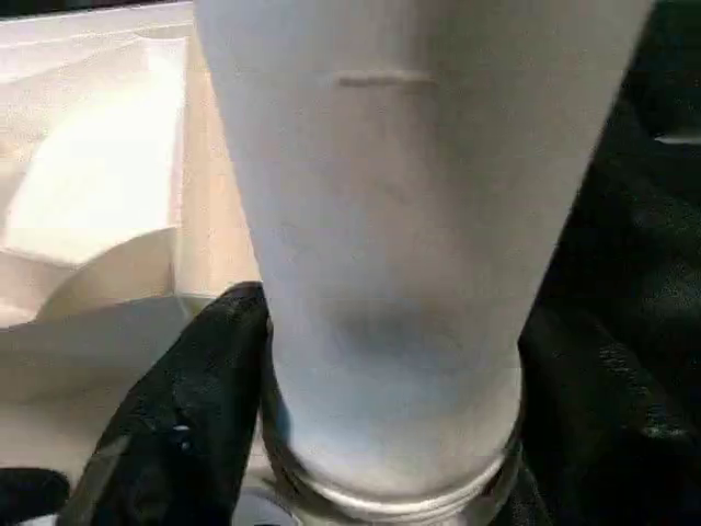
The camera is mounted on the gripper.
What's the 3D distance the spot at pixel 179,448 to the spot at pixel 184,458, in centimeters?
0.2 cm
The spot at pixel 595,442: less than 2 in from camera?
no
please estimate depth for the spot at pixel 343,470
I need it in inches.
3.1 in
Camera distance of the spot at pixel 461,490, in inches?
3.1 in
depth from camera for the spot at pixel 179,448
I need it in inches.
2.5 in
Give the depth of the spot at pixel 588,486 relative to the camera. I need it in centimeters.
6.4 cm
